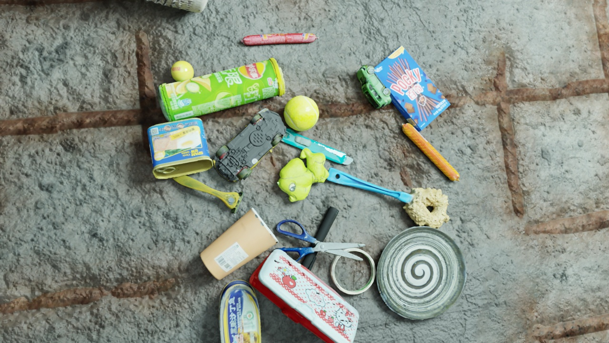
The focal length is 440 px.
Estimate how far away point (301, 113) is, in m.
0.782
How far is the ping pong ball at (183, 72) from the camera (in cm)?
79.7
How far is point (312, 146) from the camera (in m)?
0.833
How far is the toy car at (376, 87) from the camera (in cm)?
85.6
